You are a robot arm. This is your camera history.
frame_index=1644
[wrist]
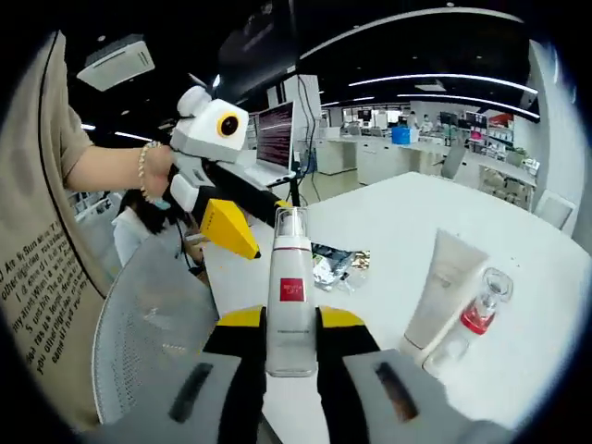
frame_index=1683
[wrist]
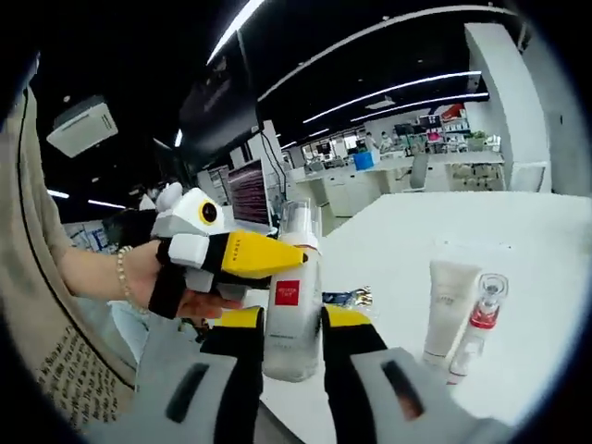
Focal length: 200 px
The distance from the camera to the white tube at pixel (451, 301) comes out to 15 cm.
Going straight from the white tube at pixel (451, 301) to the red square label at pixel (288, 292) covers 18 cm.
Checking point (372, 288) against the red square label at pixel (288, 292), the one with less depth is the red square label at pixel (288, 292).
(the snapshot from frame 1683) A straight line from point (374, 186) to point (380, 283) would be 249 cm long.
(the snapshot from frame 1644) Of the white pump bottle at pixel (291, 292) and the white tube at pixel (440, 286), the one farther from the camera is the white tube.
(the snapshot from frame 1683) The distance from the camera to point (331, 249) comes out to 68 cm.
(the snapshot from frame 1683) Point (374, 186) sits 263 cm from the camera.
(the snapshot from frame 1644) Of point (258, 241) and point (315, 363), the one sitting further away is point (258, 241).
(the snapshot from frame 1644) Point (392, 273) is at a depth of 34 cm.
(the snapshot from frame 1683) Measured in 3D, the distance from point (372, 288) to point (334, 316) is 38 cm.
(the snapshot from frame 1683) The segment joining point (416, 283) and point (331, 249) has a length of 35 cm.
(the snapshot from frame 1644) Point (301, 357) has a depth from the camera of 8 cm.
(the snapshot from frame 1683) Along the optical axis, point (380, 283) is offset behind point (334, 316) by 33 cm.
